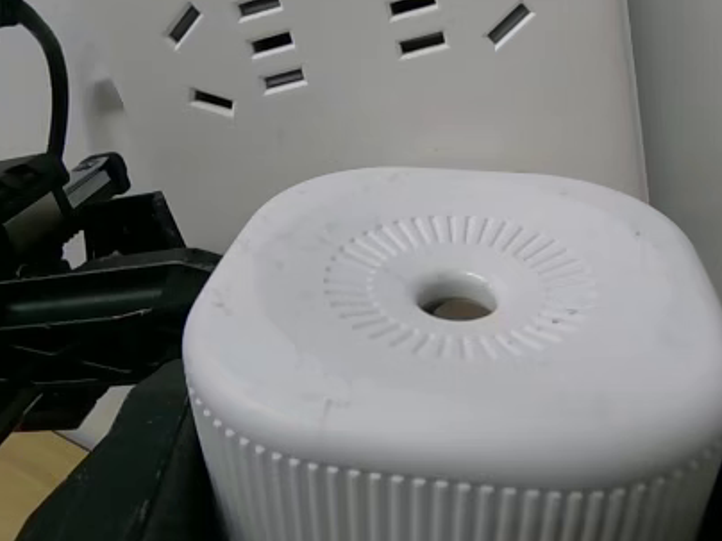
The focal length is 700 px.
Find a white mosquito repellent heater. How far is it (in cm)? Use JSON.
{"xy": [465, 377], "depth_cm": 6.4}
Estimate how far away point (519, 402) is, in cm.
6.1
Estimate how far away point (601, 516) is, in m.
0.06
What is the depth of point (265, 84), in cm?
11.8
